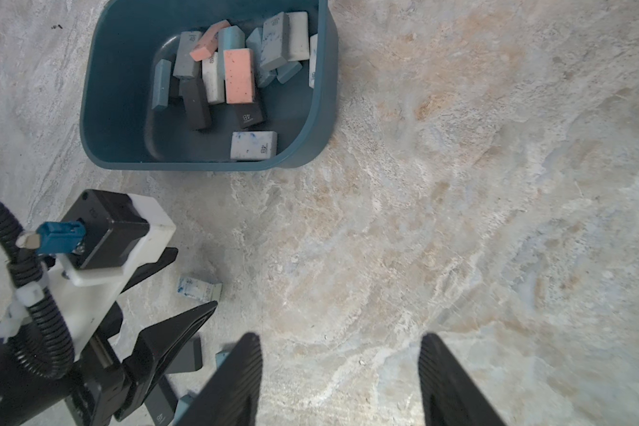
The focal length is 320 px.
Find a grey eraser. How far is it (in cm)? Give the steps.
Location: (275, 31)
Endpoints: (273, 68), (276, 15)
Apparent span = sqrt((276 - 273)^2 + (68 - 15)^2) = 53 px
Physical span: about 4.7 cm
Distance = focal length * physical span / apparent span = 320 * 4.7 / 53 = 28.4 cm
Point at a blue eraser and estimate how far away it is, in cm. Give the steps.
Location: (164, 67)
Endpoints: (160, 109), (163, 59)
Apparent span = sqrt((163 - 160)^2 + (109 - 59)^2) = 50 px
Physical span: about 4.8 cm
Distance = focal length * physical span / apparent span = 320 * 4.8 / 50 = 30.7 cm
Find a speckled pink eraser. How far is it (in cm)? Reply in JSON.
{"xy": [237, 57], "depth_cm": 28.4}
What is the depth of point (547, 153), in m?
0.23
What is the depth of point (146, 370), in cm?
20.9
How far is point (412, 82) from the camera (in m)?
0.27
